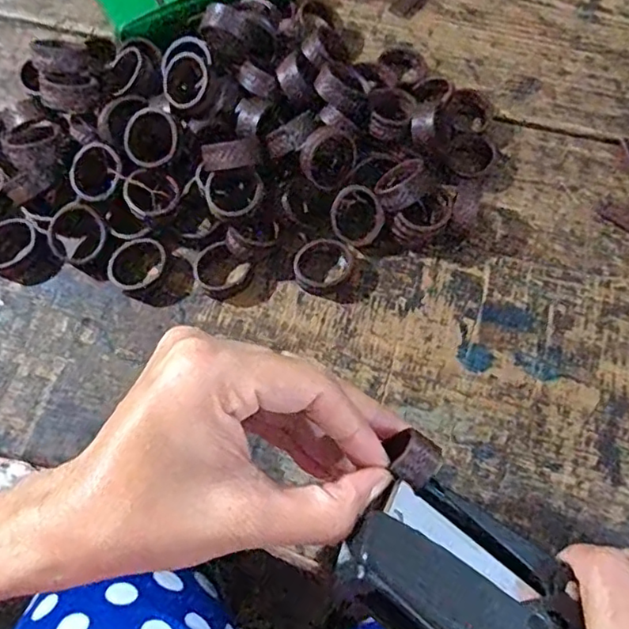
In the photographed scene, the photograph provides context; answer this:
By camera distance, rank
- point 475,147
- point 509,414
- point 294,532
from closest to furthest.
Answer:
point 294,532 → point 509,414 → point 475,147

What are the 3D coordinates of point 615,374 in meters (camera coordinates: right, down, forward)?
(0.169, 0.034, 0.324)

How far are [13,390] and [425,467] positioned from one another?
0.237 metres

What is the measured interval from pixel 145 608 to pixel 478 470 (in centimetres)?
27.8

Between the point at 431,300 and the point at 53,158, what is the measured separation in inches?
9.30

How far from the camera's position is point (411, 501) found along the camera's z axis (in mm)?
210

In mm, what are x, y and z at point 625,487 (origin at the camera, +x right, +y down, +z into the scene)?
(164, 91, 305)

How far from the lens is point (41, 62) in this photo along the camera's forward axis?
345mm

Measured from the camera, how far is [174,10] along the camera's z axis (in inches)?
15.05

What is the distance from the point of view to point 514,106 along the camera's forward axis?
38.8cm

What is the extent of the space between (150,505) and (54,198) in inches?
9.06

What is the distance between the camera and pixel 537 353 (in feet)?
1.079

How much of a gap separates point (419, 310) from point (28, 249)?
0.754 feet

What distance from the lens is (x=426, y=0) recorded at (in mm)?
422

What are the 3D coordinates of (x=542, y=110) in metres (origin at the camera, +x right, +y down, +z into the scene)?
(0.152, -0.136, 0.388)

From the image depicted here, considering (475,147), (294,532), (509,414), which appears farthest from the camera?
(475,147)

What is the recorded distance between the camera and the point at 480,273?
34.5cm

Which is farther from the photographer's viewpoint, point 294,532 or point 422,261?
point 422,261

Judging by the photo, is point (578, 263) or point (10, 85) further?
point (10, 85)

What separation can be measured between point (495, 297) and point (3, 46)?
1.231 ft

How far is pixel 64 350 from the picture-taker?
0.333 meters

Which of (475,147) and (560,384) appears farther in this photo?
(475,147)

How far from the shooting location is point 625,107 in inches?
15.27
